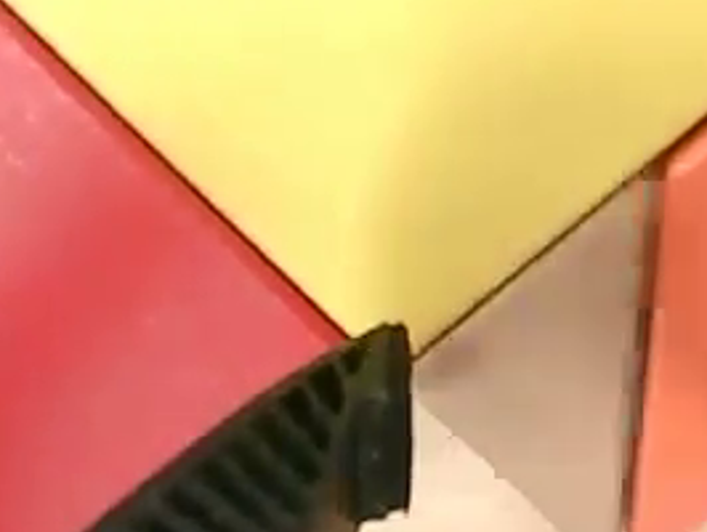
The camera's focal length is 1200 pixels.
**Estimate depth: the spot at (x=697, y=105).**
4.5 inches

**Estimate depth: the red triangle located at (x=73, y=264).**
5.2 inches

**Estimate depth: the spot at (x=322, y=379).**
4.5 inches

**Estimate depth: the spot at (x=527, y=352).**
5.0 inches

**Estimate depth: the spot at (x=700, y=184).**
4.6 inches

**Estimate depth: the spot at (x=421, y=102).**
4.7 inches

